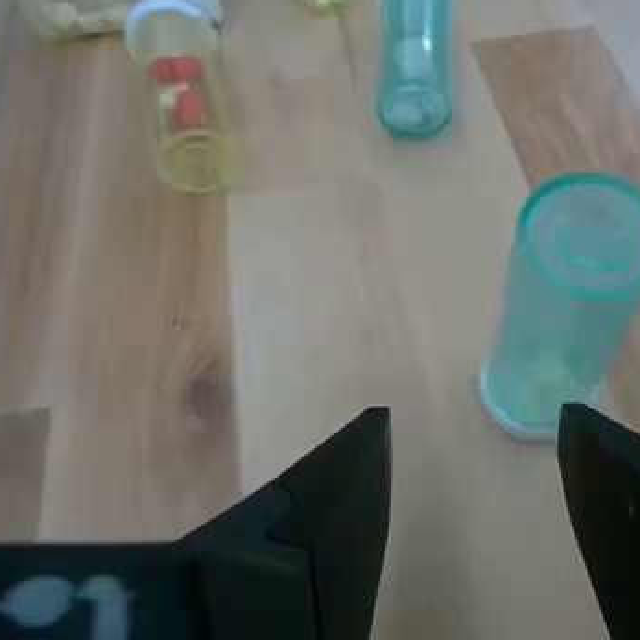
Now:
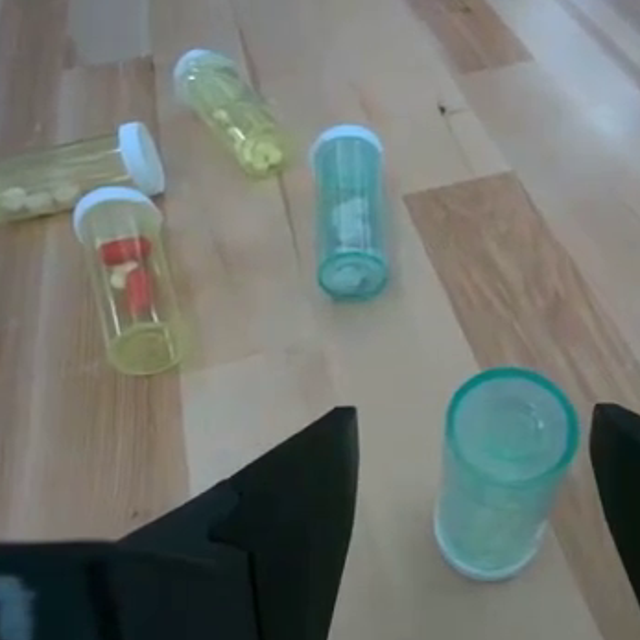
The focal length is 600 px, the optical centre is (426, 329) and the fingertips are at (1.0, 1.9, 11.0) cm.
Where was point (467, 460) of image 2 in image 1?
[543, 267]
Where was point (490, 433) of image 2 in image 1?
[570, 239]
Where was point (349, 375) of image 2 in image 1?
[404, 213]
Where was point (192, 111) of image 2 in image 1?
out of view
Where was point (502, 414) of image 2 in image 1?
[585, 219]
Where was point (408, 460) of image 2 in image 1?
[460, 303]
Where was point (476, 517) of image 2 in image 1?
[543, 341]
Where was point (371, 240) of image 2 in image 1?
[436, 78]
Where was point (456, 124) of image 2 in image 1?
out of view
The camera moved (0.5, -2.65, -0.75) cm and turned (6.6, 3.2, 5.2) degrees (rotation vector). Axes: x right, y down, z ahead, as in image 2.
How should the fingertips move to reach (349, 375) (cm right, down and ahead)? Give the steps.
Same point in image 1: (404, 213)
Lens distortion: small
With the camera's turn undone = (404, 213) rotated by (-6.6, -3.2, -5.2) degrees = (364, 287)
Shift in y = 287 - 375 = -88 px
Pixels from centre = 287 - 329 = -42 px
Depth = (focal length · move down - pixels from centre · move ahead) / shift = (600 · (-2.65) - (-42) · (-0.75)) / (-88) = (-1590 - 31.5) / (-88) = -1621.5 / (-88) = 18.4 cm
Right of the camera = (x - centre x) · depth / focal length = (349 - 426) · 18.4 / 600 = -2.4 cm
Down from the camera = (y - centre y) · depth / focal length = (375 - 329) · 18.4 / 600 = 1.4 cm
Offset = (right, down, depth) - fingertips = (-2.4, 1.4, 18.4) - (1.0, 1.9, 11.0) = (-3.4, -0.5, 7.4) cm
Between the fingers? no
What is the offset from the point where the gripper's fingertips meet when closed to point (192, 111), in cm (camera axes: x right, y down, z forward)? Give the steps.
Same point in image 1: out of view, so can't triangulate
Estimated depth ≈ 26.5 cm
Right of the camera = (x - centre x) · depth / focal length = (192 - 426) · 26.5 / 600 = -10.3 cm
Down from the camera = (y - centre y) · depth / focal length = (111 - 329) · 26.5 / 600 = -9.6 cm
Offset = (right, down, depth) - fingertips = (-10.3, -9.6, 26.5) - (1.0, 1.9, 11.0) = (-11.3, -11.5, 15.5) cm
Between the fingers? no
